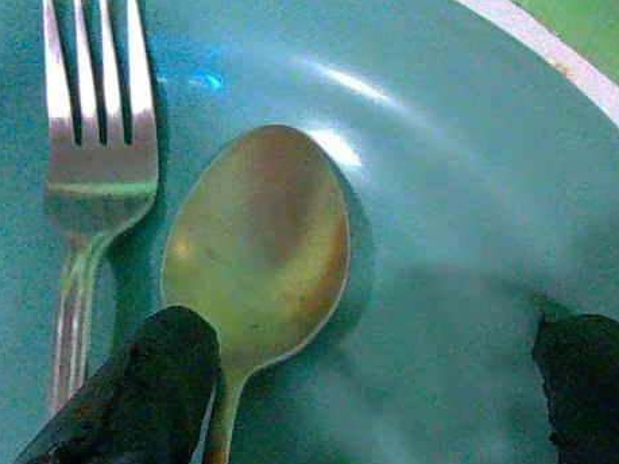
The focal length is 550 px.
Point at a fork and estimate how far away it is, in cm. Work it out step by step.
Position in the image: (101, 185)
Opposite edges: (46, 194), (155, 193)
Size in the image = √((155 - 46)² + (194 - 193)²) = 109 px
Physical size ≈ 2.2 cm
Depth = focal length × physical size / size in the image = 550 × 2.2 / 109 = 11.1 cm
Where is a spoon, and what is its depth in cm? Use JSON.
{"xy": [256, 247], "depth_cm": 10.8}
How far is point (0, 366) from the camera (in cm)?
10.4
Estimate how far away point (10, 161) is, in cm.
11.8
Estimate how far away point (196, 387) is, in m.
0.086
